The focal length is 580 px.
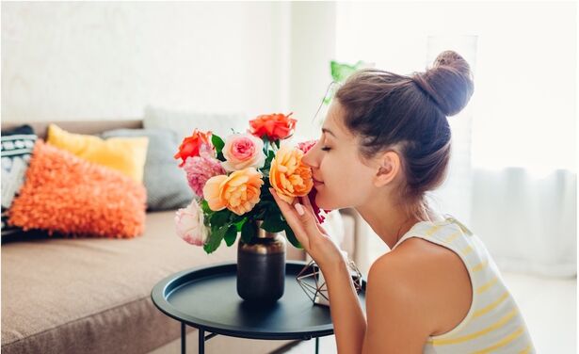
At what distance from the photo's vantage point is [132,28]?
3.17 meters

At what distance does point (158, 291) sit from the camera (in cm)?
146

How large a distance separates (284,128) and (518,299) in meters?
2.21

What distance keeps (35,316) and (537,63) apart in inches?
119

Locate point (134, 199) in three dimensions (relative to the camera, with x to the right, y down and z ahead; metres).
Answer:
(-0.62, 0.09, 2.32)

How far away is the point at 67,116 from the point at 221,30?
52.9 inches

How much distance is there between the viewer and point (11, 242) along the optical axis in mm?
2170

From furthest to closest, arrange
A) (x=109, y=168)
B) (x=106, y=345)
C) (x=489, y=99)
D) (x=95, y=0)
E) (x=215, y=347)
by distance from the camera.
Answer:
(x=489, y=99), (x=95, y=0), (x=109, y=168), (x=215, y=347), (x=106, y=345)

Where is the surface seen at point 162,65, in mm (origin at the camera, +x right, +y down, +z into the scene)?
(-740, -650, 3406)

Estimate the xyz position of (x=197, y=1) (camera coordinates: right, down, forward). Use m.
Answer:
(-0.57, -1.09, 3.63)

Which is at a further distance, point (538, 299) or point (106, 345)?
point (538, 299)

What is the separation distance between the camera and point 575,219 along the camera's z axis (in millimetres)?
3436

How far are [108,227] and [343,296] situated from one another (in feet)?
4.29

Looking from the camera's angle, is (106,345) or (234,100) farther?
(234,100)

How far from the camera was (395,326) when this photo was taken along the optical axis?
3.42 ft

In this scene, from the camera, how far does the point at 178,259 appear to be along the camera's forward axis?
2.07m

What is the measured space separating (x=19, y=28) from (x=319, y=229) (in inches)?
77.7

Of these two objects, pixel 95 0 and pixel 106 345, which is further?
pixel 95 0

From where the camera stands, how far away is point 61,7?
277 centimetres

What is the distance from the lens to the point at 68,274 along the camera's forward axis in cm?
180

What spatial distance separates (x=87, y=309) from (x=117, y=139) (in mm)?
1129

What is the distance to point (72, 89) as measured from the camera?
9.46 feet

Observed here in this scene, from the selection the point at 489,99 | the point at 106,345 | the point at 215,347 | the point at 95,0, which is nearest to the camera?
the point at 106,345
